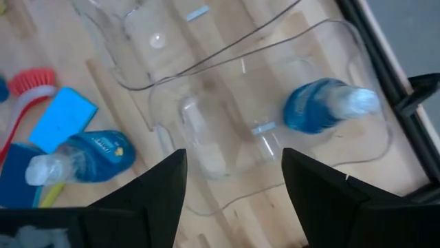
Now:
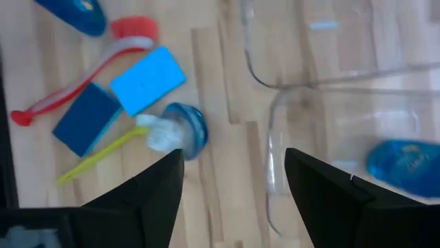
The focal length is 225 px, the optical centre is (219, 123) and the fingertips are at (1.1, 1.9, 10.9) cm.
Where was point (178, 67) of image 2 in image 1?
[85, 100]
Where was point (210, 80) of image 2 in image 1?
[118, 100]
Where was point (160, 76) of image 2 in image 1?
[72, 114]
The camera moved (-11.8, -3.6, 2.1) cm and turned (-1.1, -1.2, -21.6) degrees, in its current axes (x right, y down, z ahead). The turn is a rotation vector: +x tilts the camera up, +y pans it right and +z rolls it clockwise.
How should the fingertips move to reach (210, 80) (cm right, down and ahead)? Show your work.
Same point in image 1: (118, 100)
Lens distortion: small
Corrected for the turn = (118, 100) rotated by (1.1, 1.2, 21.6) degrees = (139, 61)
Parallax in x = 139 − 210 = -71 px
Pixels from centre = 139 − 219 = -80 px
Depth = (focal length × move right − pixels from centre × move ahead) / parallax = (225 × (-11.8) − (-80) × 2.1) / (-71) = (-2655 − (-168)) / (-71) = -2487 / (-71) = 35.0 cm
Right of the camera = (x − centre x) × depth / focal length = (210 − 219) × 35.0 / 225 = -1.4 cm
Down from the camera = (y − centre y) × depth / focal length = (80 − 123) × 35.0 / 225 = -6.7 cm
From the fingertips = (right, down, depth) − fingertips = (-1.4, -6.7, 35.0) − (1.1, 1.9, 10.9) = (-2.5, -8.6, 24.1) cm
Is that point where the fingertips would close? no
